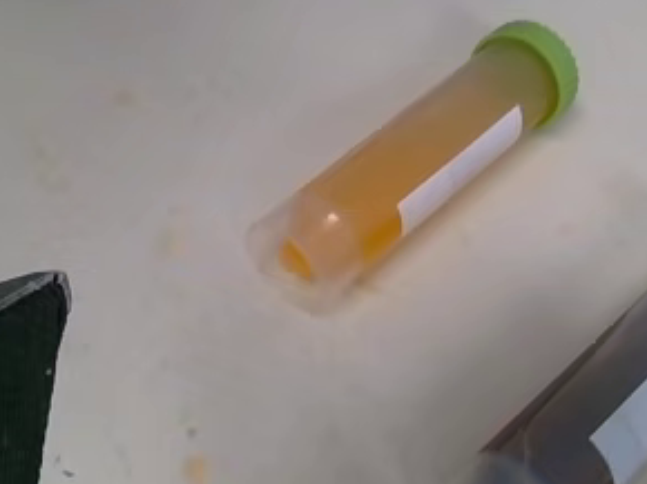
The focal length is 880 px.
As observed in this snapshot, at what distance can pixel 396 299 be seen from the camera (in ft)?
0.777

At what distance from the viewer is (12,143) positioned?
0.250m

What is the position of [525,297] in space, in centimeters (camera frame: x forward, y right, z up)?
(24.3, 5.5, -1.5)

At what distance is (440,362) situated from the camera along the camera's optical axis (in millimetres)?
228

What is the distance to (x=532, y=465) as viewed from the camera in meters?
0.189

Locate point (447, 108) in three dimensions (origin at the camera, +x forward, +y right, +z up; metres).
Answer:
(0.254, 0.035, 0.038)

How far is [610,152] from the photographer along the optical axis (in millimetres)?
284

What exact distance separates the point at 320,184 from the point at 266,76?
0.207ft

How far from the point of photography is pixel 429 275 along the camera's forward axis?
0.797 feet

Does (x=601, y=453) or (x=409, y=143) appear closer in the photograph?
(x=601, y=453)

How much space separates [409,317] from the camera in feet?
0.768

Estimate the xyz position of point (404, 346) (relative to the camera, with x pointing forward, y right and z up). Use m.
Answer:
(0.229, 0.021, -0.027)

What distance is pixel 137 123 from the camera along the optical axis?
0.262 m

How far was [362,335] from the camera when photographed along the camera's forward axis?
22.9cm

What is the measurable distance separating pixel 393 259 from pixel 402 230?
1.5 centimetres

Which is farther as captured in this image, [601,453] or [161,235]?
[161,235]

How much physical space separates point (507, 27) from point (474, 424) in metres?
0.123

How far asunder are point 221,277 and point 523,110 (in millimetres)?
100

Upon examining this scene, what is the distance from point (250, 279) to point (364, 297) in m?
0.031

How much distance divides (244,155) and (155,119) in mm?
29

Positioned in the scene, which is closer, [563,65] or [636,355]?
[636,355]
